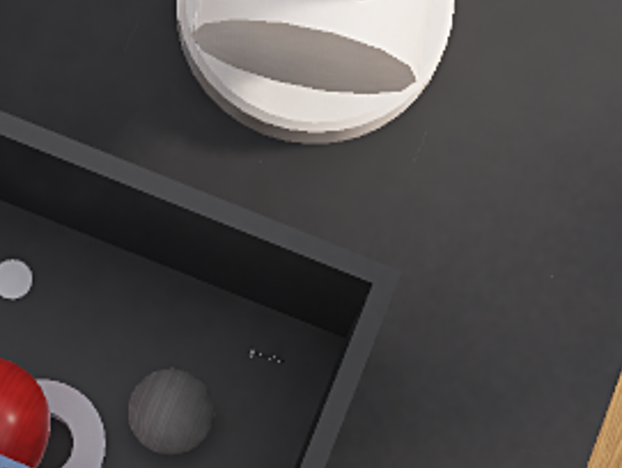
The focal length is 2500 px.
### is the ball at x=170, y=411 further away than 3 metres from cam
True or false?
false

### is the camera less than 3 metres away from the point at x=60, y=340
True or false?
true

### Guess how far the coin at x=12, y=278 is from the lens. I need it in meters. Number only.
1.3

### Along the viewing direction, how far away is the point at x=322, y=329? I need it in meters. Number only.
1.3

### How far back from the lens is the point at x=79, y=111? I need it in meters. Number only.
1.3

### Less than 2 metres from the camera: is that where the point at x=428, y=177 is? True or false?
true

